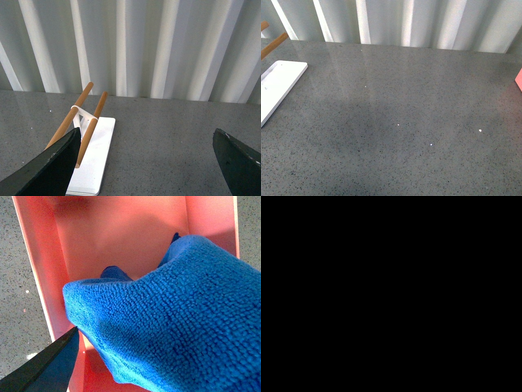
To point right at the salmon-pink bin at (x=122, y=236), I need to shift 2.2 centimetres left and 2.3 centimetres up.
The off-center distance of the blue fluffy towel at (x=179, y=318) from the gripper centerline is 1.3 centimetres right.
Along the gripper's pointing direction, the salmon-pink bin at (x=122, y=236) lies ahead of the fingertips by 19.2 centimetres.
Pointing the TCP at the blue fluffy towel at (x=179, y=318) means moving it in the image up.
